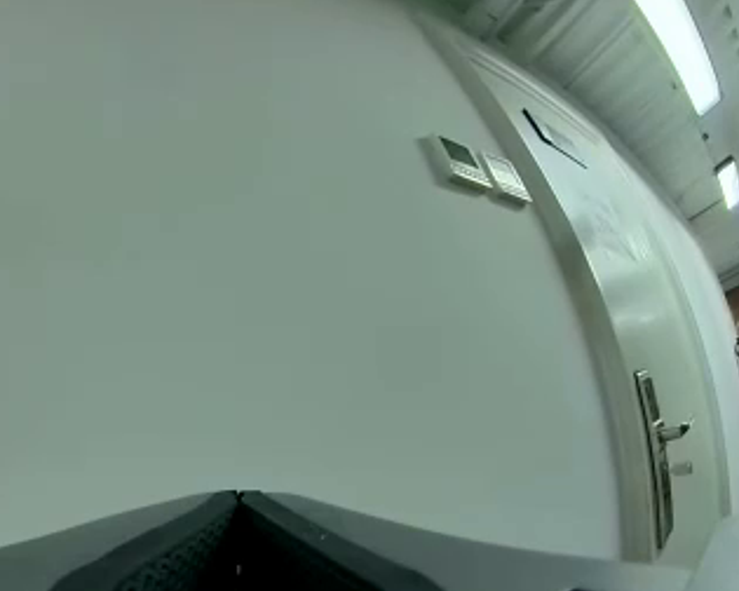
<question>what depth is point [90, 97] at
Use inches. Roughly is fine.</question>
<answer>10 inches</answer>
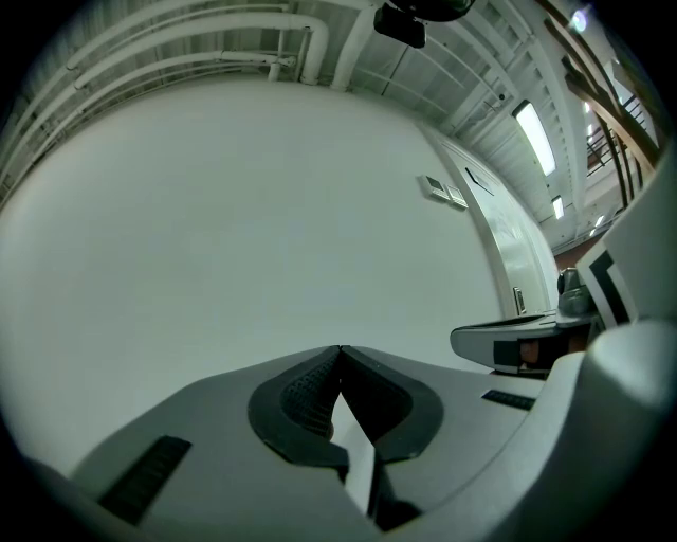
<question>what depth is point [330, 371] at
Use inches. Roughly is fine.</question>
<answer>3 inches</answer>
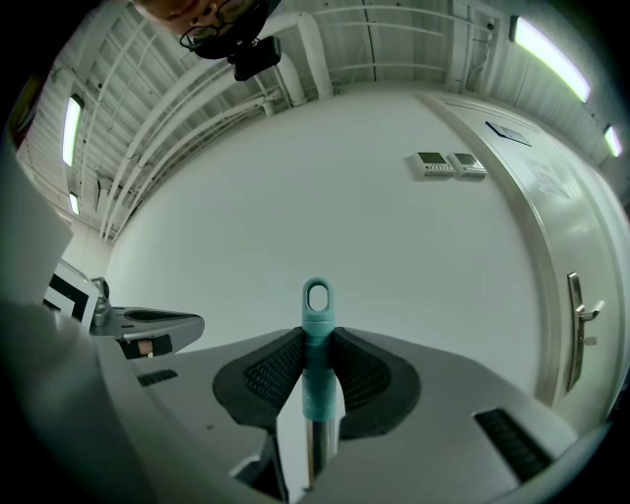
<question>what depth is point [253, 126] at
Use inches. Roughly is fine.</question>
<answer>28 inches</answer>
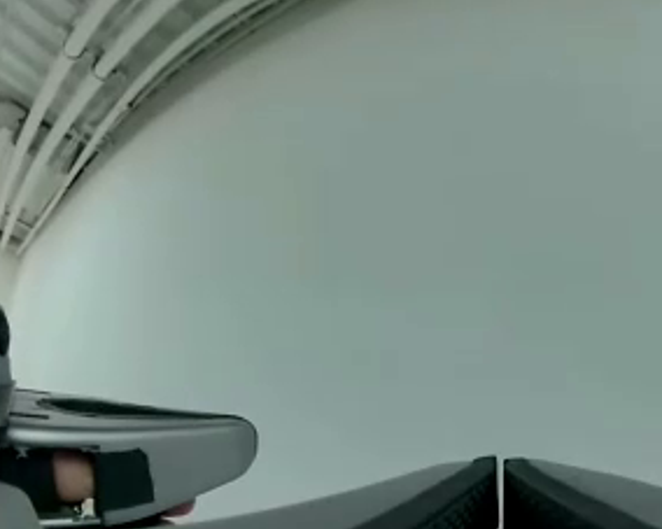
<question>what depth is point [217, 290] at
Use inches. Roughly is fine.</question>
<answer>29 inches</answer>
